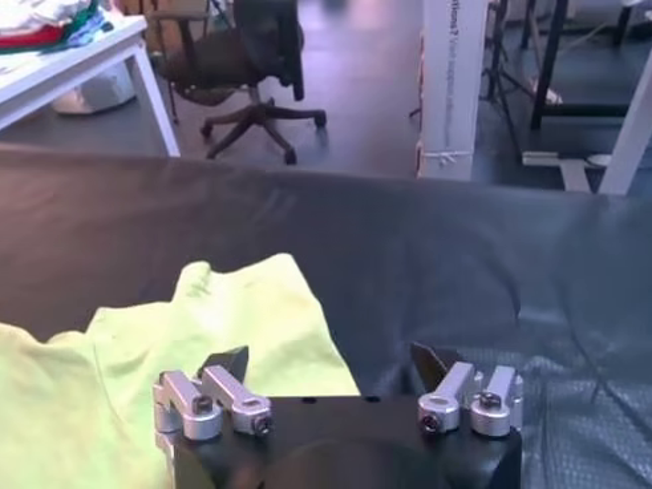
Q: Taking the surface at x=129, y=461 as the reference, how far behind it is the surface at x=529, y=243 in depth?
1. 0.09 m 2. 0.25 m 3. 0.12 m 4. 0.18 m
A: 1.
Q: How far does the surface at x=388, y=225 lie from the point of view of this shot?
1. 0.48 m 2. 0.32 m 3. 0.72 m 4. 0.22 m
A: 2.
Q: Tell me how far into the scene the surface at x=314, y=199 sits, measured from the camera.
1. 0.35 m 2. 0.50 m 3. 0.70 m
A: 1.
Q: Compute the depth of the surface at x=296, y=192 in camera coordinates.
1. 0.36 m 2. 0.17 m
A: 1.
